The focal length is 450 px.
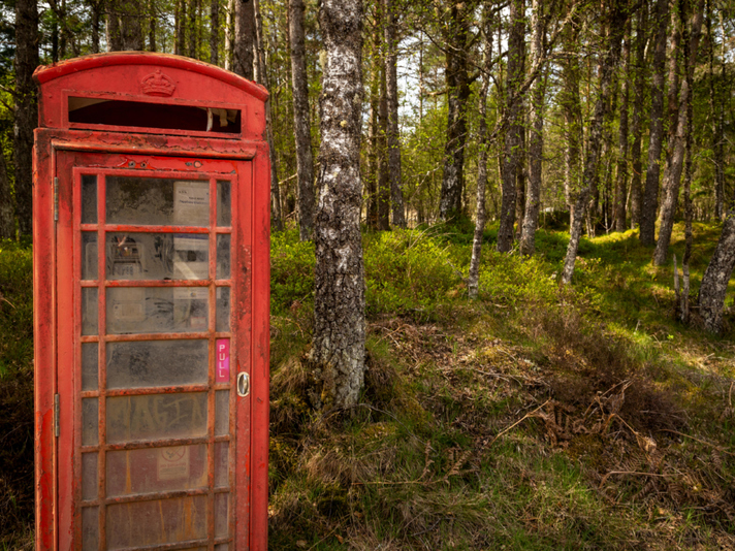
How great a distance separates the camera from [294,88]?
9.95 metres

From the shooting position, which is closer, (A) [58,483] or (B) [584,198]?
(A) [58,483]

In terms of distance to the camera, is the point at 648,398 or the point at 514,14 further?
the point at 514,14

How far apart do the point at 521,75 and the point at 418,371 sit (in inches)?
241

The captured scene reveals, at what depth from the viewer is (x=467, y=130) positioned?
36.5 feet

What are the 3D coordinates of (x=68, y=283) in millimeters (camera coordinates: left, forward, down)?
(1606, 2441, 42)

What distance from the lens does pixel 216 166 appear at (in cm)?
258

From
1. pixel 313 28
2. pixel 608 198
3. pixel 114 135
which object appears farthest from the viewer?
pixel 608 198

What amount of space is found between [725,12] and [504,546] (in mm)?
15609

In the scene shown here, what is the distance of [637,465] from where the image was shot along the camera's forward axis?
4.04 meters

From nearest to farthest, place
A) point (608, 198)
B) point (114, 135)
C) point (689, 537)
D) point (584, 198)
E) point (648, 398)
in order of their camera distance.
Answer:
point (114, 135), point (689, 537), point (648, 398), point (584, 198), point (608, 198)

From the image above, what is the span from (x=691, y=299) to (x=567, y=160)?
481 cm

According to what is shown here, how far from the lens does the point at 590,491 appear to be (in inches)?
147

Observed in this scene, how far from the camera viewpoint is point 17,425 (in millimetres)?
3562

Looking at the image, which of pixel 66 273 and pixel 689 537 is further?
pixel 689 537

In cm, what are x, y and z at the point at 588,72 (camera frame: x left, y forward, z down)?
(-558, 1137, -511)

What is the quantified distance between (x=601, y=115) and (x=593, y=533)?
7857 mm

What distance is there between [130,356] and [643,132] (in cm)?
2208

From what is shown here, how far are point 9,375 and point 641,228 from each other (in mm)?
15978

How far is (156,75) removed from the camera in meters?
2.45

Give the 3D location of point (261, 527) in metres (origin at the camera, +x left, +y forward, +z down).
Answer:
(0.66, 2.83, 1.58)

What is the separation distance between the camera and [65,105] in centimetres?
238

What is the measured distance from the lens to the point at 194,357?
2.67 m
